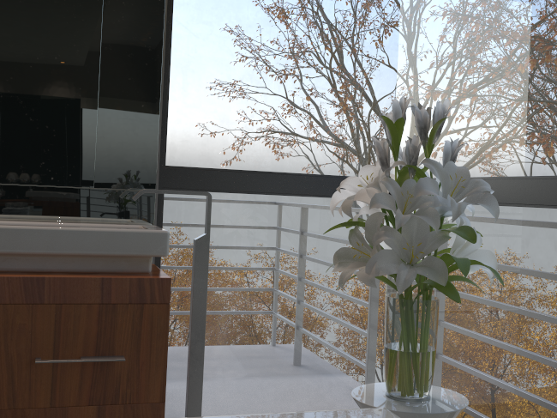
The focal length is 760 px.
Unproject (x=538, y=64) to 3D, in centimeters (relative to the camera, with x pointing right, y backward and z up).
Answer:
(412, -1179, 228)

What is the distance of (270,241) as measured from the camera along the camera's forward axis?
5.51 m

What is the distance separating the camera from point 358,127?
75.5 ft

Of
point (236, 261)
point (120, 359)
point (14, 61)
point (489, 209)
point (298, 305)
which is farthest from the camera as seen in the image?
point (298, 305)

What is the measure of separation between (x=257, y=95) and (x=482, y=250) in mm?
3831

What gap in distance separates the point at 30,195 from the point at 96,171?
245mm

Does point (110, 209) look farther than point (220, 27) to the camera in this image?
No

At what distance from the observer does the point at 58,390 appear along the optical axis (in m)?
2.39

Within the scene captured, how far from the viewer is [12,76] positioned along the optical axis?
2.75m

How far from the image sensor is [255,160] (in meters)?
5.54

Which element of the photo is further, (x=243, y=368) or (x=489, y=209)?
(x=243, y=368)

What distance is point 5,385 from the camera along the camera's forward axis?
2349 mm

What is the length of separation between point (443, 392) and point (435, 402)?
114 millimetres

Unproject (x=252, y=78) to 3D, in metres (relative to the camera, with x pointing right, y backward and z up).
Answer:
(-0.19, -5.56, 0.95)

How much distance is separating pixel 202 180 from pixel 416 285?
131cm

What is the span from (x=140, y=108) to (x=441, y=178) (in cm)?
141

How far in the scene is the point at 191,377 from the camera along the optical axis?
8.83 ft

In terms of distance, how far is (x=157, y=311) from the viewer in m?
2.47

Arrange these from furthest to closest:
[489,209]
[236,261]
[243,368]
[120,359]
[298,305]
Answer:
1. [298,305]
2. [243,368]
3. [236,261]
4. [120,359]
5. [489,209]

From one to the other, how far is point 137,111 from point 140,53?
8.5 inches

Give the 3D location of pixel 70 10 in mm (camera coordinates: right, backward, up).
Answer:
(-754, -2794, 720)

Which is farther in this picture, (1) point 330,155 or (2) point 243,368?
(2) point 243,368

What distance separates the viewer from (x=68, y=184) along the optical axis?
111 inches
